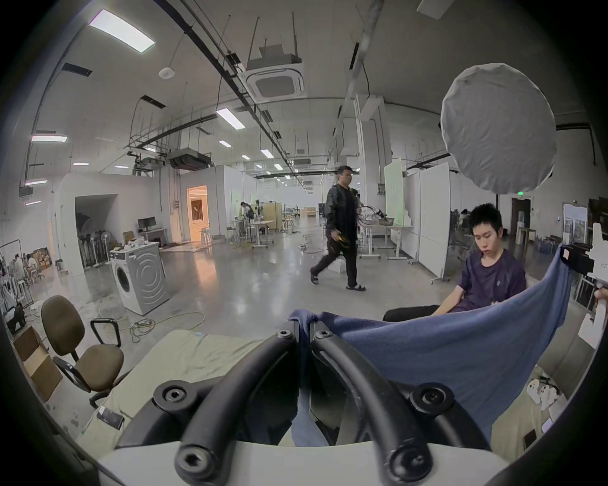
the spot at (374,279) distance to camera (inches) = 108.8
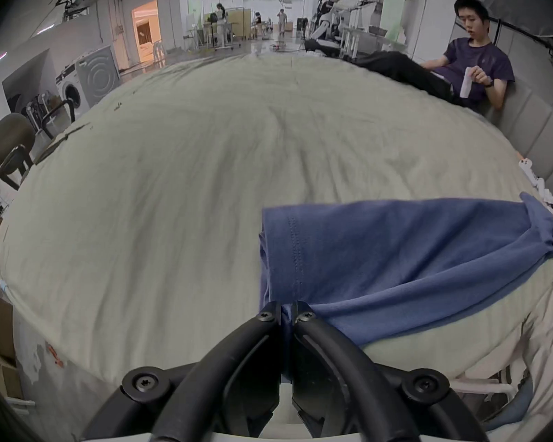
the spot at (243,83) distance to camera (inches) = 13.4
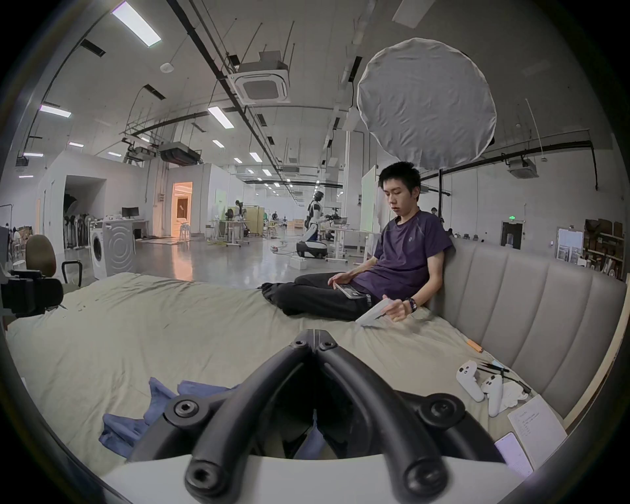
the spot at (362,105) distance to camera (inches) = 35.5
